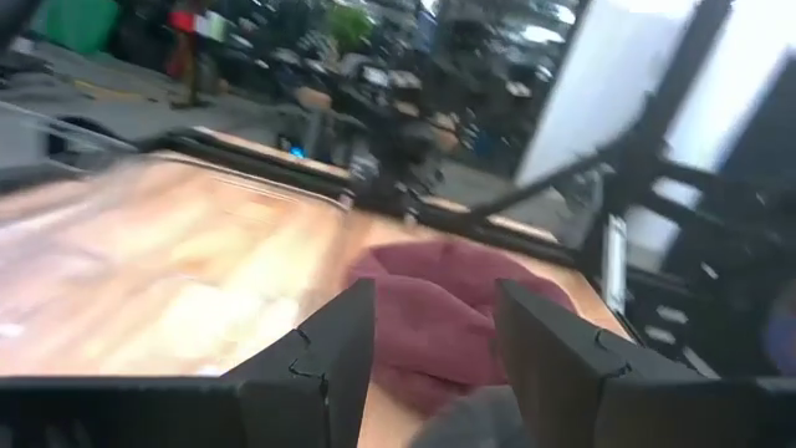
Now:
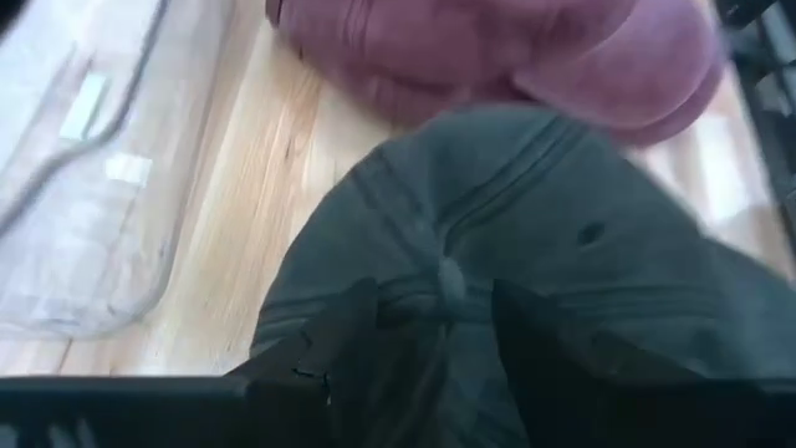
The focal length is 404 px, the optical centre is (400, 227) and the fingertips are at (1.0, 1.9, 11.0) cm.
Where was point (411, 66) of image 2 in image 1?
[444, 370]
